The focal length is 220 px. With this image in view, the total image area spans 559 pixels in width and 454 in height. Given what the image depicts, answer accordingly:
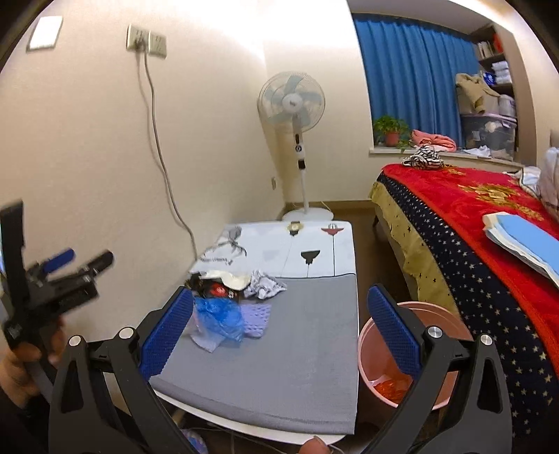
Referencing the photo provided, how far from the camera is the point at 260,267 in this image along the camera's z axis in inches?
22.94

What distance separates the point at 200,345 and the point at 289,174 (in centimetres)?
155.2

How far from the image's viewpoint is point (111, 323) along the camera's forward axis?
12.43 inches

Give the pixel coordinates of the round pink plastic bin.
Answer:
[451,383]

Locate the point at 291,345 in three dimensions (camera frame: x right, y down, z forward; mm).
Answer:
(20, 202, 334)

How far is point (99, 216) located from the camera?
318 millimetres

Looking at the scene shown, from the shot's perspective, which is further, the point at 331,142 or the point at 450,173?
the point at 331,142

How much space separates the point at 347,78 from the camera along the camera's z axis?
4.253 ft

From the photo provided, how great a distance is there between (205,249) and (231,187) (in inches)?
12.81

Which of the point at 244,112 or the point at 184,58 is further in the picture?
the point at 244,112

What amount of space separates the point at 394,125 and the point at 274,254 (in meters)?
1.69

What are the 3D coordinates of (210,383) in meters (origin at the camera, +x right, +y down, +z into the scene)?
(-0.111, 0.249, 0.267)

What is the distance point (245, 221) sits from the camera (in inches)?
40.93

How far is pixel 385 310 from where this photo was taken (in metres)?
0.09

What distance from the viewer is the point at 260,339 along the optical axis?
1.164 feet

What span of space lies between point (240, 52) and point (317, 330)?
138.0 centimetres

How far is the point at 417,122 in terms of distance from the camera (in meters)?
1.75

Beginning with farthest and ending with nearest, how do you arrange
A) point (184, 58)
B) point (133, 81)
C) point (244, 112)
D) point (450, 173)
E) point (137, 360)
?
point (244, 112) → point (450, 173) → point (184, 58) → point (133, 81) → point (137, 360)

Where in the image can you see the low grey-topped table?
[297,349]
